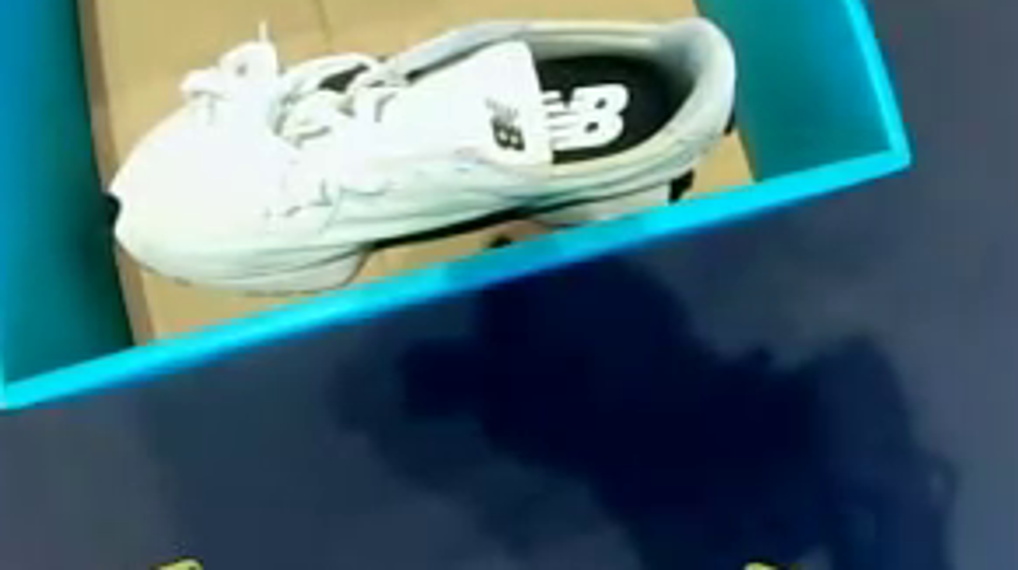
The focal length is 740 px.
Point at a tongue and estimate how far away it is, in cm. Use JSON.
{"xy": [477, 106], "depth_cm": 28.2}
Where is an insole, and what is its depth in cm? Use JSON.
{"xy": [610, 106], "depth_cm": 33.8}
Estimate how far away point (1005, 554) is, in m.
0.404
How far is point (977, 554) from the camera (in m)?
0.402
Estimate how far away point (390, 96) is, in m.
0.289
